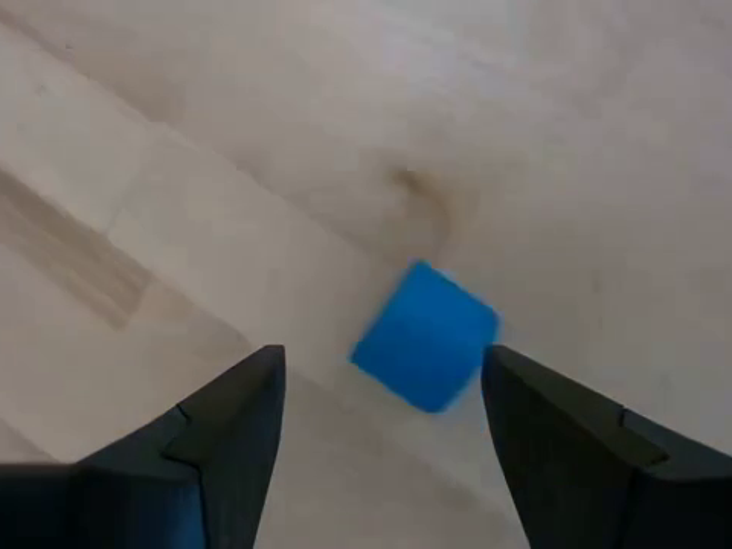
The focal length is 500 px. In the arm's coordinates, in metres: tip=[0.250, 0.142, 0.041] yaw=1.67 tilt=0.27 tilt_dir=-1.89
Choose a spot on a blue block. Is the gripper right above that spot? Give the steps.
Blue block: at (430, 334)
Spot straight below the gripper: (400, 318)
Error right in the image: about 0.009 m
Error up in the image: about -0.004 m
Image right, in the arm's axes = (cos(yaw), sin(yaw)) = (cos(1.67), sin(1.67)) = (-0.099, 0.995)
Image up, in the arm's axes = (-sin(yaw), cos(yaw)) = (-0.995, -0.099)
Move = error right * image right + error up * image up = 0.009 * (-0.099, 0.995) + (-0.004) * (-0.995, -0.099) = (0.003, 0.009) m
Target = tip + move = (0.250, 0.142) + (0.003, 0.009) = (0.253, 0.151) m
Distance to move = sqrt(0.003^2 + 0.009^2) = 0.009 m
Lined up (within 0.02 m)? 0.009 < 0.02, so yes
